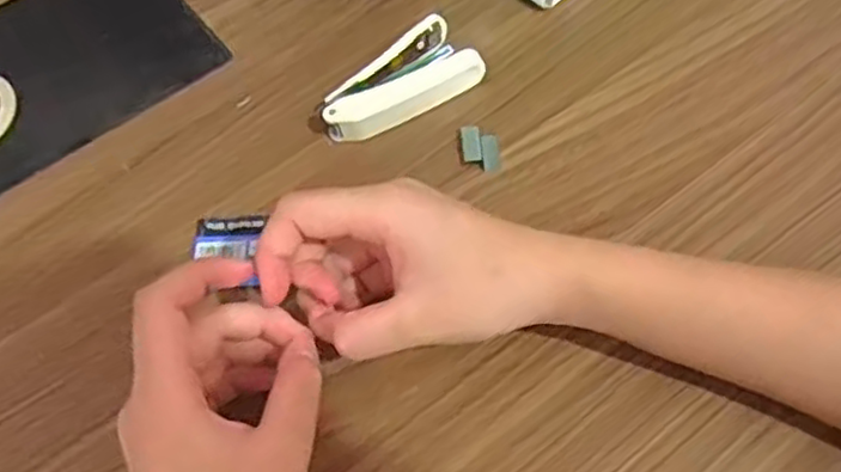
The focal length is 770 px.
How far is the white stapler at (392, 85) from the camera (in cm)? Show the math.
Edges: (333, 141), (473, 48)
Real size ≈ 9.3 cm
Size in pixels = √((473 − 333)² + (141 − 48)²) = 168 px
Distance = focal length × real size ÷ size in pixels = 770 × 9.3 ÷ 168 = 42.6 cm
